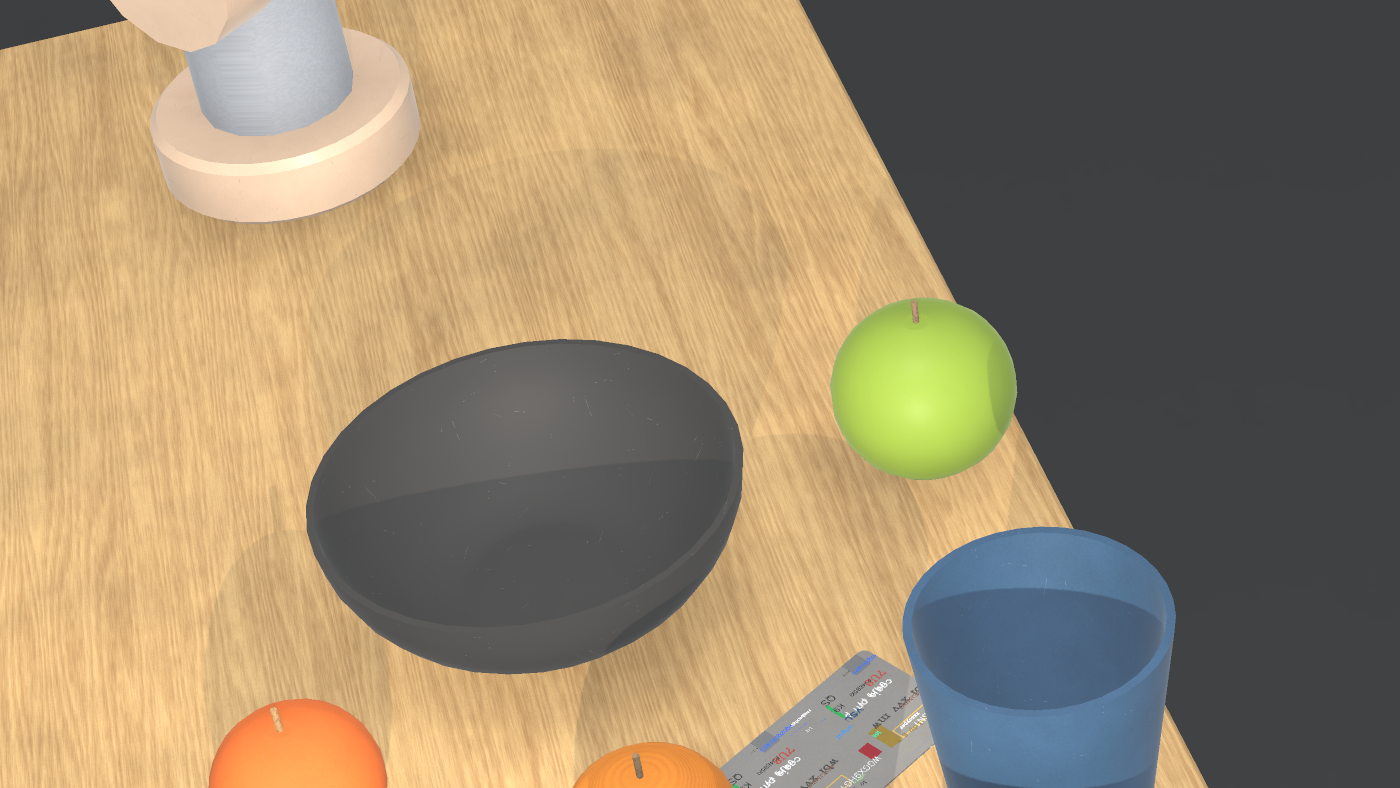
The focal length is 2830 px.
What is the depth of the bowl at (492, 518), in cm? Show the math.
Real size ≈ 16.8 cm
Edge pixels: (322, 570), (741, 444)
Size in pixels = sqrt((741 - 322)^2 + (570 - 444)^2) = 438 px
Depth = focal length * real size / size in pixels = 2830 * 16.8 / 438 = 108.5 cm
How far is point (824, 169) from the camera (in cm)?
132.6
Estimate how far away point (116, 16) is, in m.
3.335
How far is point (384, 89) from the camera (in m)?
1.367
